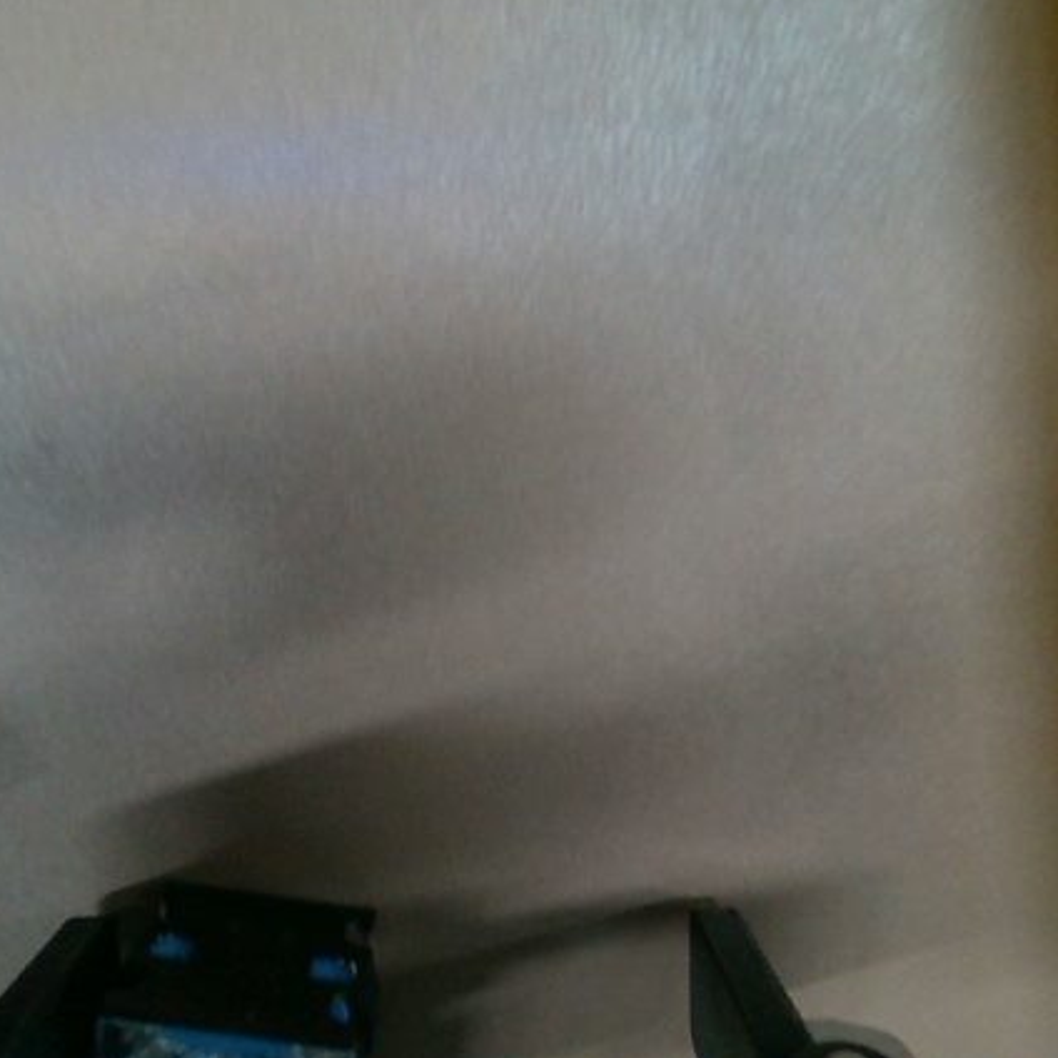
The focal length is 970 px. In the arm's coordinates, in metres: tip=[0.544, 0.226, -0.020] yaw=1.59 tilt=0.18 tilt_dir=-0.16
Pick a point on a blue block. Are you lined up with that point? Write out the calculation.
Blue block: at (228, 1036)
Where the gripper would land: (406, 929)
Offset right in the image ≈ -0.018 m
Offset up in the image ≈ 0.016 m (as if seen from straight overhead; perspective puts the point's pixel below the landing spot)
Image right, in the arm's axes = (cos(yaw), sin(yaw)) = (cos(1.59), sin(1.59)) = (-0.019, 1.000)
Image up, in the arm's axes = (-sin(yaw), cos(yaw)) = (-1.000, -0.019)
Move = offset right × image right + offset up × image up = -0.018 × (-0.019, 1.000) + 0.016 × (-1.000, -0.019) = (-0.016, -0.018) m
Goal = tip + move = (0.544, 0.226) + (-0.016, -0.018) = (0.528, 0.208) m
Length of the move = √((-0.016)² + (-0.018)²) = 0.024 m
Lined up (within 0.02 m)? 0.024 ≥ 0.02, so no
